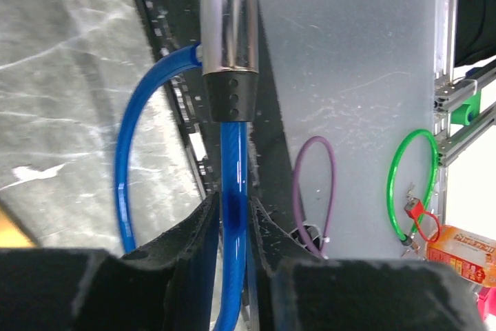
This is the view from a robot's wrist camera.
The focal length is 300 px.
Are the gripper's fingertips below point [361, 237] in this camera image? no
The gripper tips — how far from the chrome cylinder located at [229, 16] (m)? 0.083 m
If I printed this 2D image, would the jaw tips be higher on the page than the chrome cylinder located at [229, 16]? no
